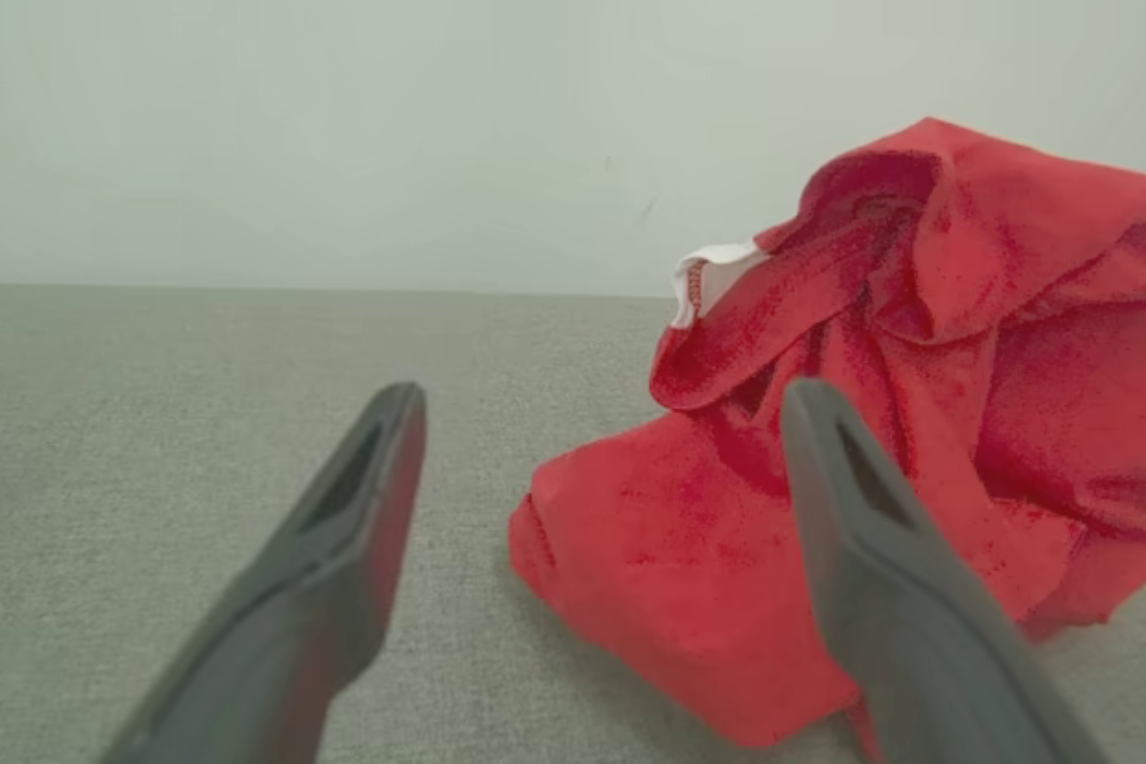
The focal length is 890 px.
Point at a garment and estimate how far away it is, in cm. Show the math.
Pixel: (996, 280)
Edges: (680, 269), (1131, 590)
Span in pixels = √((1131 − 680)² + (590 − 269)²) = 554 px
Real span ≈ 15.9 cm
Distance from the camera = focal length × real span ÷ span in pixels = 890 × 15.9 ÷ 554 = 25.5 cm
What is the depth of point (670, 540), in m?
0.230
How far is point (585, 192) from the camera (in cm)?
63.3
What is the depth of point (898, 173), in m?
0.231
